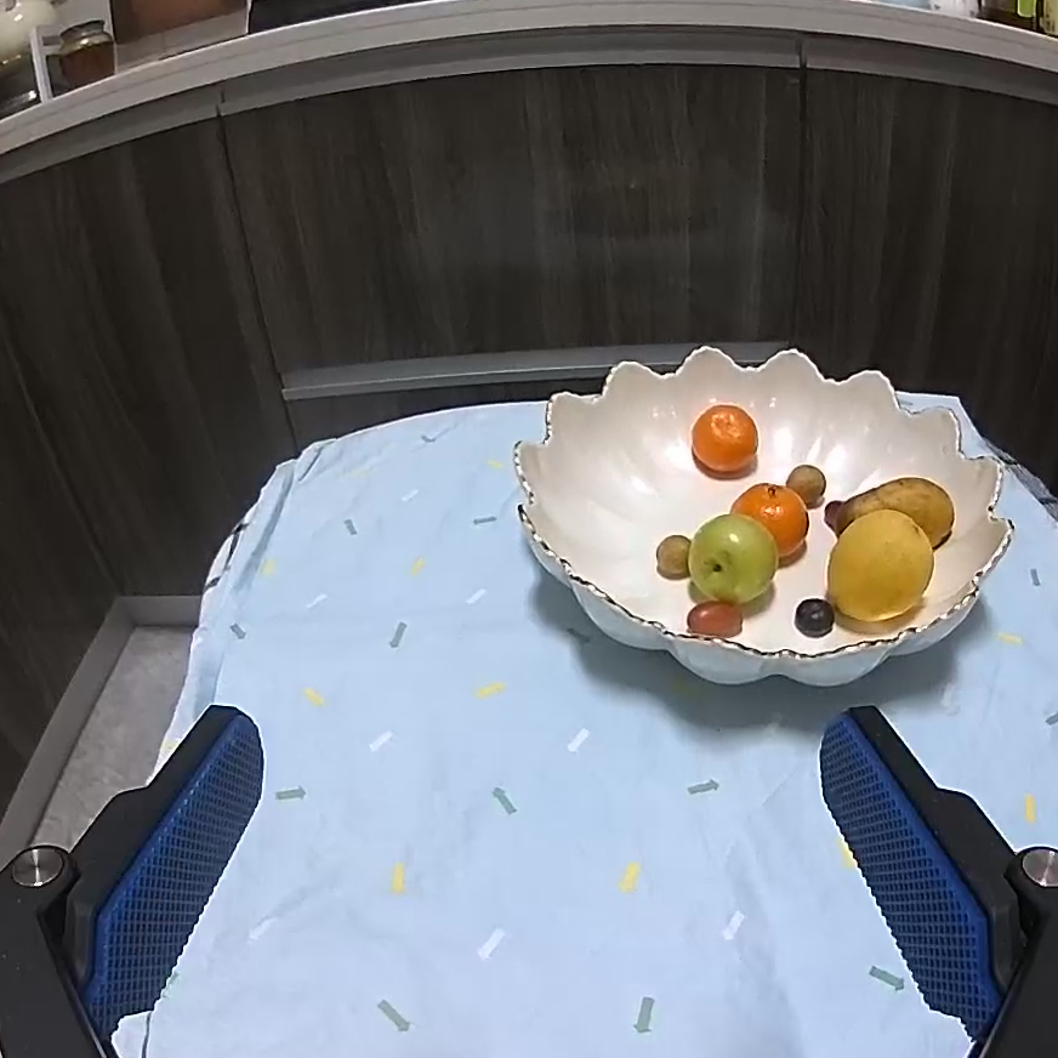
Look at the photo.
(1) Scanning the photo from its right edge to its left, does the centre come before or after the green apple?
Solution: after
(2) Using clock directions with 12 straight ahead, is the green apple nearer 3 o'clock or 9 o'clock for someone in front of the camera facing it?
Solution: 9 o'clock
